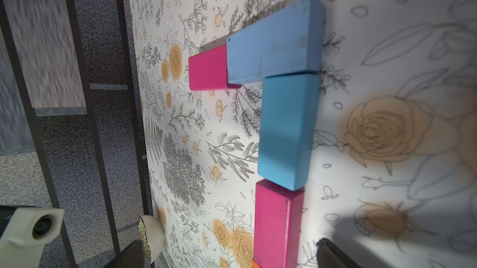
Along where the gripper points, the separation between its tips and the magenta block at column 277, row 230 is 18 mm.
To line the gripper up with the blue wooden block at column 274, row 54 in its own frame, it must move 88 mm up.
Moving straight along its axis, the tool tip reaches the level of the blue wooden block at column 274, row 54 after 45 mm.
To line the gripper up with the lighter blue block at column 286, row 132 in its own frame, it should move 32 mm right and 52 mm up.
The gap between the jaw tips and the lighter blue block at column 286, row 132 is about 67 mm.
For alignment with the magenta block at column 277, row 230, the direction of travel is right.
